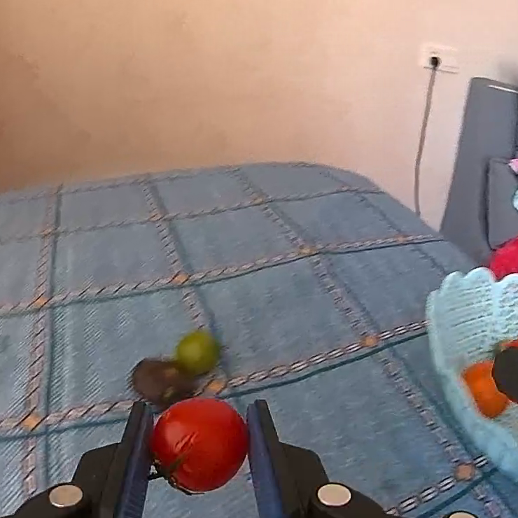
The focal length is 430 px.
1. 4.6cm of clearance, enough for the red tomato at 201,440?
Yes.
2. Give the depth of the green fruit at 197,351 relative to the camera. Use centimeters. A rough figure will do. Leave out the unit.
29
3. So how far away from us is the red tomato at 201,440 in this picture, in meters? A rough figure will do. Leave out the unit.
0.11
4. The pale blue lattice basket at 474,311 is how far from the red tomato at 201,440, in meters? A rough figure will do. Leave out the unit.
0.29
